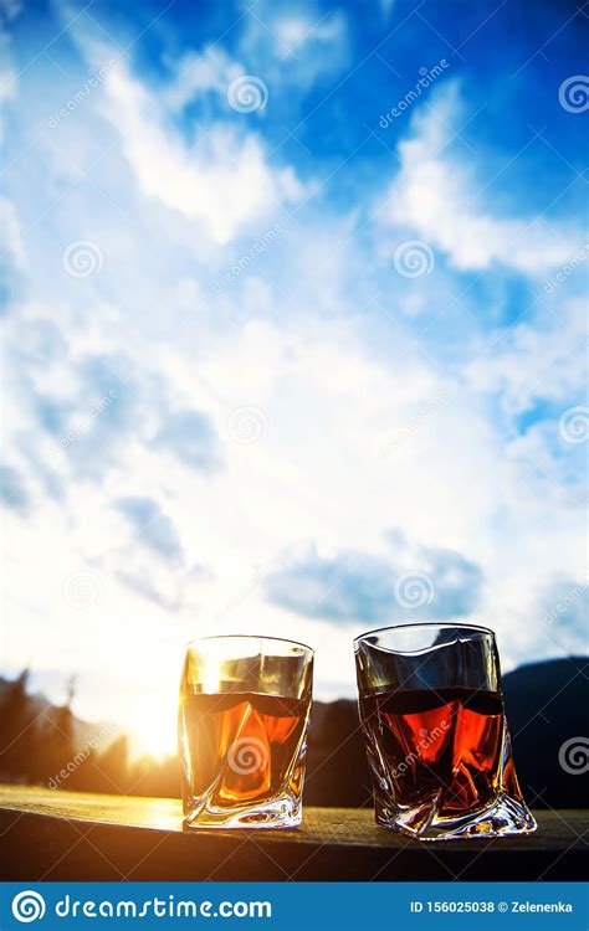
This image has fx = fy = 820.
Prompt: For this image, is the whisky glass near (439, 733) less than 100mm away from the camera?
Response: no

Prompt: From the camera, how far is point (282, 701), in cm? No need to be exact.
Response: 32cm from the camera.

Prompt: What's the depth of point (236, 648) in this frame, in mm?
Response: Roughly 326mm.

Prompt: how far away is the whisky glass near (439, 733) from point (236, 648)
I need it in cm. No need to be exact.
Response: That's roughly 8cm.

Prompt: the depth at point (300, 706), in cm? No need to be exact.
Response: That's 33cm.

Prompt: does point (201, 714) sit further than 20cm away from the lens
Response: yes

